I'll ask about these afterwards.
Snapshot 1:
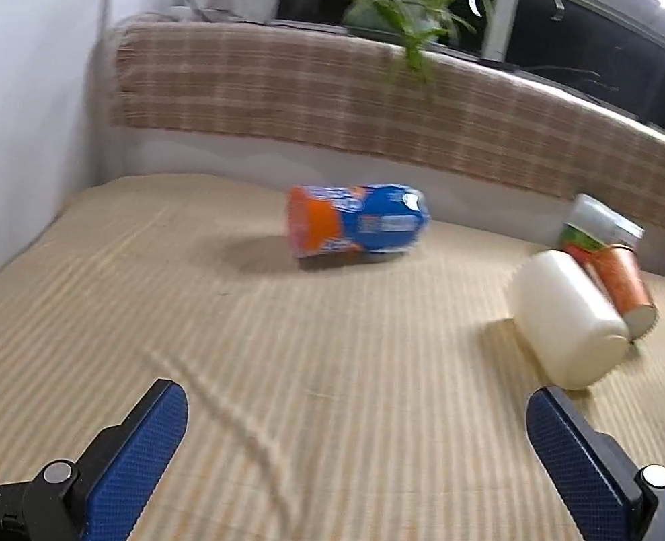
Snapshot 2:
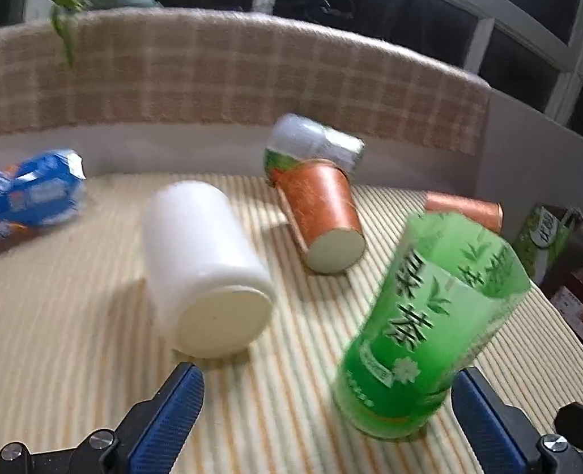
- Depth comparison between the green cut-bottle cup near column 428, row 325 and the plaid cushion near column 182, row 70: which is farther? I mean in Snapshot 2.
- the plaid cushion
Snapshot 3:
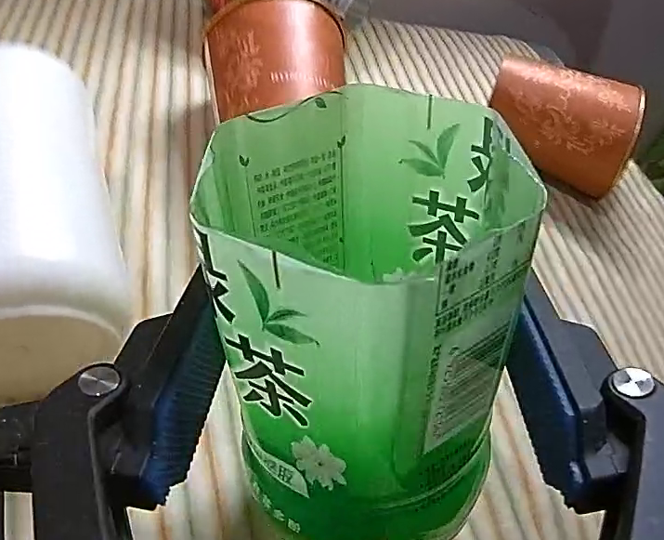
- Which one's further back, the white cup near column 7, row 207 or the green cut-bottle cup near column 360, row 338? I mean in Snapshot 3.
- the white cup
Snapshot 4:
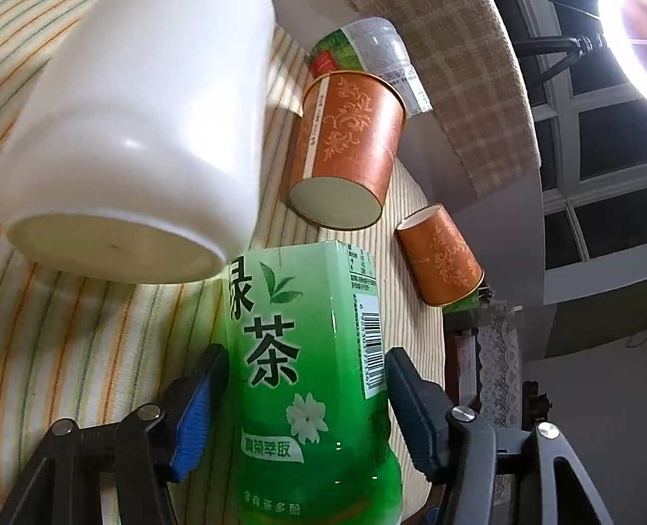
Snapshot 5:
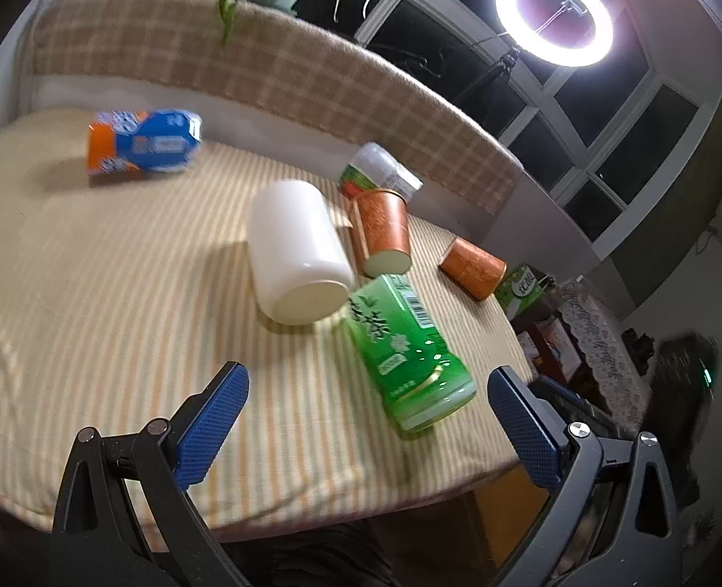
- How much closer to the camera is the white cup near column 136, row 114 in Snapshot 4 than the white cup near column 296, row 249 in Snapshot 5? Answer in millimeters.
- 145mm
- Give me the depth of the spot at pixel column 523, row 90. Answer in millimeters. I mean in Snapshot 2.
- 1392mm
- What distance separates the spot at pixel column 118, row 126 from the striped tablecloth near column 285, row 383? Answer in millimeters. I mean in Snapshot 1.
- 428mm
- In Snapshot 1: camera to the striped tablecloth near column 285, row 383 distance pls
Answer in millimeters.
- 255mm
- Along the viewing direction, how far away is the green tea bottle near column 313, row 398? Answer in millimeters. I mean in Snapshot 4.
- 88mm
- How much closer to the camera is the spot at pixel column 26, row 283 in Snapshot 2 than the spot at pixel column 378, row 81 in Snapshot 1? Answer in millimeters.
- 214mm
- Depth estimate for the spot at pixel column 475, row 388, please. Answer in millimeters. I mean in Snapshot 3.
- 103mm
